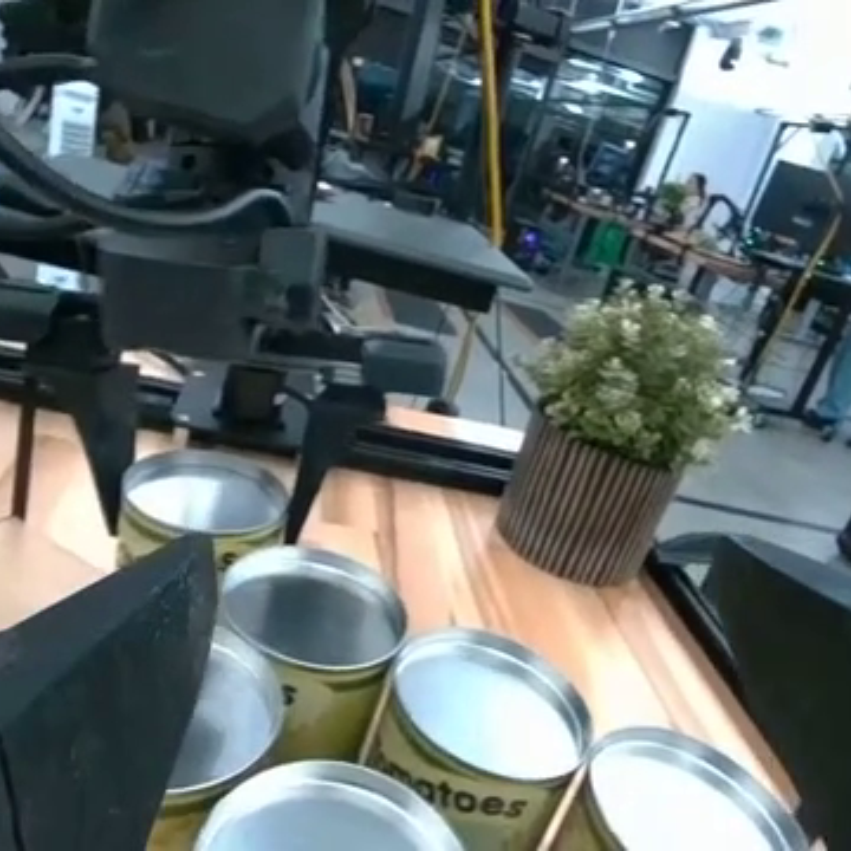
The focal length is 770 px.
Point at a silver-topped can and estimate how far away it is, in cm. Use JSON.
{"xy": [320, 804], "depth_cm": 19.4}
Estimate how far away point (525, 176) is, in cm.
466.8
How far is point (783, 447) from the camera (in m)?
3.928
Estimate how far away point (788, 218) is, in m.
3.925
